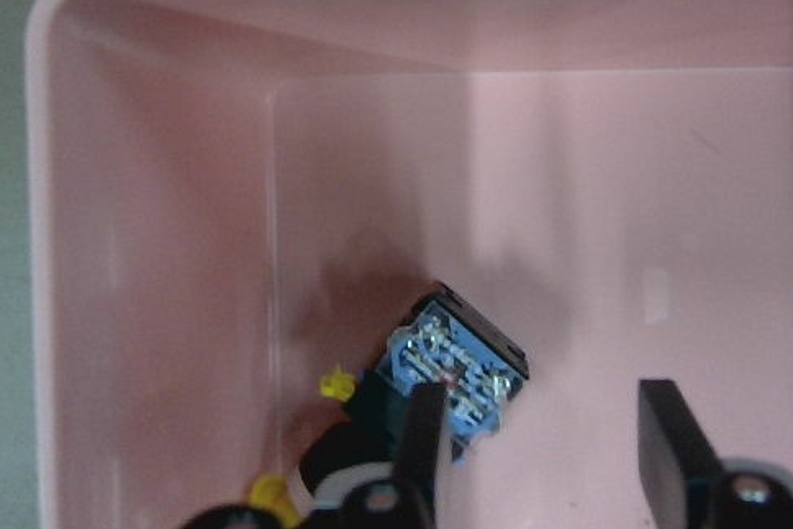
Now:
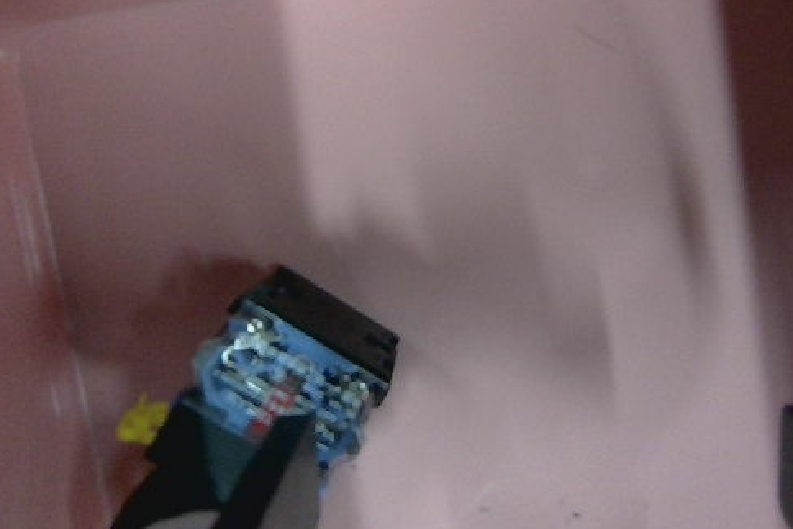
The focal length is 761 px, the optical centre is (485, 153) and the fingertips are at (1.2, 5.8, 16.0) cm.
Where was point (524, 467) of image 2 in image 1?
[609, 475]
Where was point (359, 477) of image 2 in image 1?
[480, 462]
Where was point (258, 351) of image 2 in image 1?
[434, 341]
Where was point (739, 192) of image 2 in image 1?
out of view
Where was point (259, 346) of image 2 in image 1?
[436, 338]
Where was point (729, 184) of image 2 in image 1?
out of view
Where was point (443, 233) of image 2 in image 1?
[569, 278]
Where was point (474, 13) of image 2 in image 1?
[615, 110]
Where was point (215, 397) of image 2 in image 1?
[399, 371]
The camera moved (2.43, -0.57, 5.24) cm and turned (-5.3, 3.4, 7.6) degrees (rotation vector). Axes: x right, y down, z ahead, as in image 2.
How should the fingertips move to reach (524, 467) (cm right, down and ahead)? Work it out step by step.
Same point in image 1: (609, 475)
Lens distortion: small
Without the rotation = (609, 475) rotated by (5.3, -3.4, -7.6) degrees = (595, 377)
Disparity in y = 377 − 467 = -90 px
Pixels from centre = 377 − 153 = 224 px
Depth = (focal length × move down − pixels from centre × move ahead) / disparity = (761 × (-0.57) − 224 × 5.24) / (-90) = (-433.77 − 1173.76) / (-90) = -1607.53 / (-90) = 17.9 cm
Right of the camera = (x − centre x) × depth / focal length = (524 − 485) × 17.9 / 761 = 0.9 cm
Down from the camera = (y − centre y) × depth / focal length = (467 − 153) × 17.9 / 761 = 7.4 cm
Offset = (right, down, depth) − fingertips = (0.9, 7.4, 17.9) − (1.2, 5.8, 16.0) = (-0.3, 1.6, 1.9) cm
Would the fingertips close on that exact spot? no
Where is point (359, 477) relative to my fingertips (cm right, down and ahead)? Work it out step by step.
Same point in image 1: (480, 462)
Lens distortion: small
Without the rotation = (480, 462) rotated by (5.3, -3.4, -7.6) degrees = (471, 384)
Disparity in x = 471 − 359 = 112 px
Pixels from centre = 471 − 485 = -14 px
Depth = (focal length × move right − pixels from centre × move ahead) / disparity = (761 × 2.43 − (-14) × 5.24) / 112 = (1849.23 − (-73.36)) / 112 = 1922.59 / 112 = 17.2 cm
Right of the camera = (x − centre x) × depth / focal length = (359 − 485) × 17.2 / 761 = -2.8 cm
Down from the camera = (y − centre y) × depth / focal length = (477 − 153) × 17.2 / 761 = 7.3 cm
Offset = (right, down, depth) − fingertips = (-2.8, 7.3, 17.2) − (1.2, 5.8, 16.0) = (-4.0, 1.5, 1.2) cm
Would the fingertips close on that exact spot? maybe
